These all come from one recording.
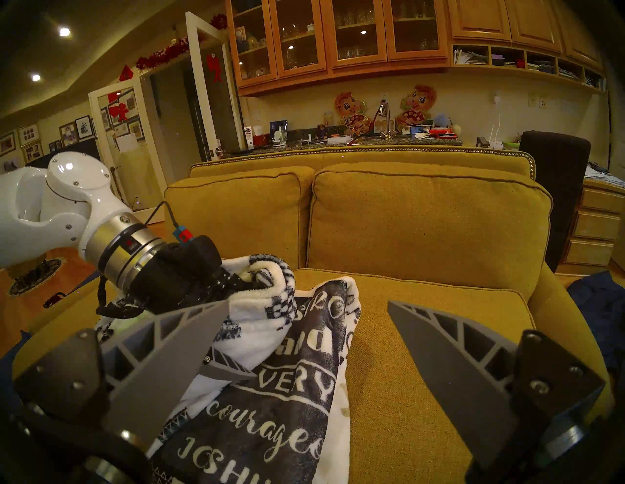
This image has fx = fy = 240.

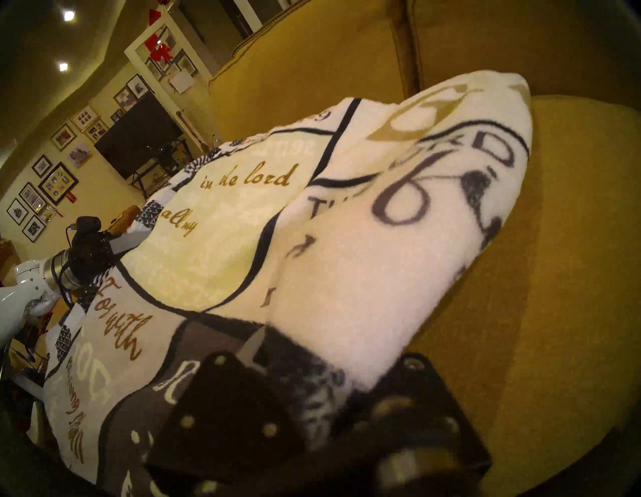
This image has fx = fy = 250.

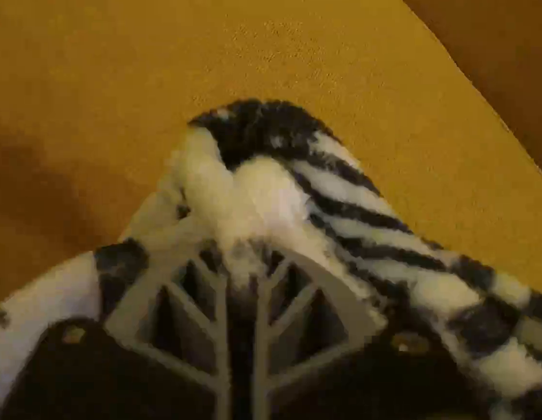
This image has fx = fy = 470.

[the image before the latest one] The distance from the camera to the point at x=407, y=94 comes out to 0.40 meters.
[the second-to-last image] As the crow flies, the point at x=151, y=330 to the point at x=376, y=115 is 0.37 meters.
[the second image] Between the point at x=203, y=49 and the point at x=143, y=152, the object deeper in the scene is the point at x=143, y=152.
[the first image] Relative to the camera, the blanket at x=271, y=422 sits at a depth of 0.23 meters.
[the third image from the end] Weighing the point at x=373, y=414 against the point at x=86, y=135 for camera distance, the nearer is the point at x=373, y=414.
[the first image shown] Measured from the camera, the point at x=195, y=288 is 0.24 meters away.
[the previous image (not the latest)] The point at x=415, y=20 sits 0.33 meters from the camera.
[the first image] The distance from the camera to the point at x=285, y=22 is 1.62 meters.
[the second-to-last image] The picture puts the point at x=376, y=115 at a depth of 0.33 meters.
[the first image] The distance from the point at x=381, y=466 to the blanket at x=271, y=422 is 0.14 meters.
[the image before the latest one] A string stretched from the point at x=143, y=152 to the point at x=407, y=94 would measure 4.56 meters.
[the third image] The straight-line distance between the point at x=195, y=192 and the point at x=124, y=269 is 0.03 meters.
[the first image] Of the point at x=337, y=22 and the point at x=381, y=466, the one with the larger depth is the point at x=337, y=22.
